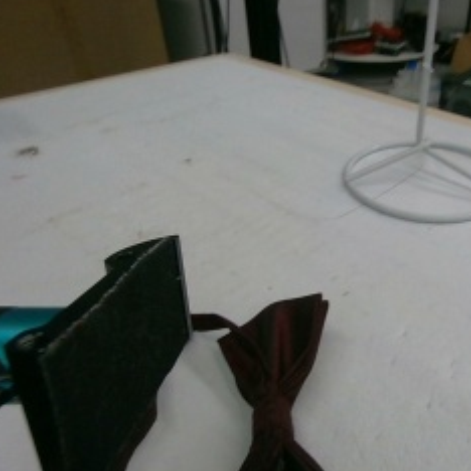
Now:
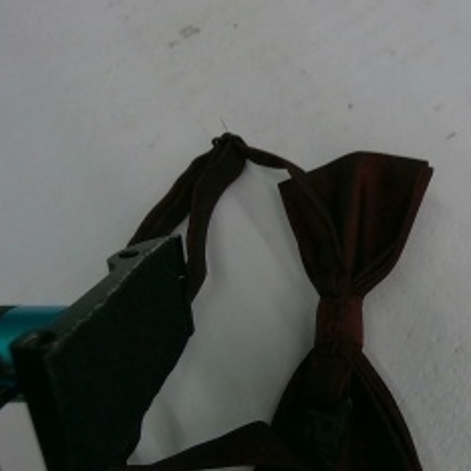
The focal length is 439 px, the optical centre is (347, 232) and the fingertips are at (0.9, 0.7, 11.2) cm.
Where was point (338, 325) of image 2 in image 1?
[269, 416]
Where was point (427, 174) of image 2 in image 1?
[323, 303]
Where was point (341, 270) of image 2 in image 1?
[268, 377]
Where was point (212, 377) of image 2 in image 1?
out of view
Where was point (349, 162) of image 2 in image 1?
[267, 310]
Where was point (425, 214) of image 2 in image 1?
[334, 343]
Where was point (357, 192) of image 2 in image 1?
[276, 327]
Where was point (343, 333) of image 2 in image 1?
[273, 421]
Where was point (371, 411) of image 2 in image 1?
out of view
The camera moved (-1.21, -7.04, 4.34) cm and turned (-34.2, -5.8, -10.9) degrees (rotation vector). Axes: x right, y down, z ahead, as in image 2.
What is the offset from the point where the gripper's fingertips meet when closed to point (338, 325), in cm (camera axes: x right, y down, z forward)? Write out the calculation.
Same point in image 1: (269, 416)
Lens distortion: small
Without the rotation = (269, 416) rotated by (34.2, 5.8, 10.9) degrees = (311, 131)
Parallax in y = 131 - 325 = -194 px
Pixels from centre = 131 - 232 = -101 px
Depth = (focal length × move down - pixels from centre × move ahead) / parallax = (439 × (-7.04) - (-101) × 4.34) / (-194) = (-3090.56 - (-438.34)) / (-194) = -2652.22 / (-194) = 13.7 cm
Right of the camera = (x - centre x) × depth / focal length = (338 - 347) × 13.7 / 439 = -0.3 cm
Down from the camera = (y - centre y) × depth / focal length = (325 - 232) × 13.7 / 439 = 2.9 cm
From the fingertips = (right, down, depth) - fingertips = (-0.3, 2.9, 13.7) - (0.9, 0.7, 11.2) = (-1.2, 2.2, 2.5) cm
Is that point where the fingertips would close? no
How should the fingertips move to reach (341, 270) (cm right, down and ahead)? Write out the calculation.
Same point in image 1: (268, 377)
Lens distortion: small
Without the rotation = (268, 377) rotated by (34.2, 5.8, 10.9) degrees = (314, 95)
Parallax in y = 95 - 270 = -175 px
Pixels from centre = 95 - 232 = -137 px
Depth = (focal length × move down - pixels from centre × move ahead) / parallax = (439 × (-7.04) - (-137) × 4.34) / (-175) = (-3090.56 - (-594.58)) / (-175) = -2495.98 / (-175) = 14.3 cm
Right of the camera = (x - centre x) × depth / focal length = (341 - 347) × 14.3 / 439 = -0.2 cm
Down from the camera = (y - centre y) × depth / focal length = (270 - 232) × 14.3 / 439 = 1.2 cm
From the fingertips = (right, down, depth) - fingertips = (-0.2, 1.2, 14.3) - (0.9, 0.7, 11.2) = (-1.1, 0.5, 3.1) cm
Is that point where the fingertips would close? no
